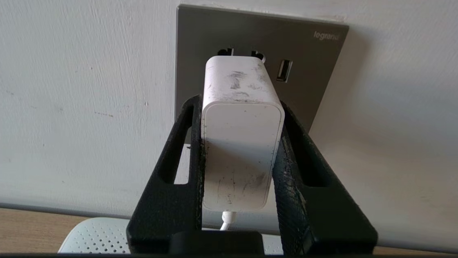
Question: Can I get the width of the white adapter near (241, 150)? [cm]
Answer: 2.8 centimetres or so.

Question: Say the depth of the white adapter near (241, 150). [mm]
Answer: 99 millimetres, roughly.

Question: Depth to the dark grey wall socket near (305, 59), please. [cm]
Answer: 14.3 centimetres from the camera.

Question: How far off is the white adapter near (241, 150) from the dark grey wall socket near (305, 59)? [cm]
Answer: About 7.3 centimetres apart.

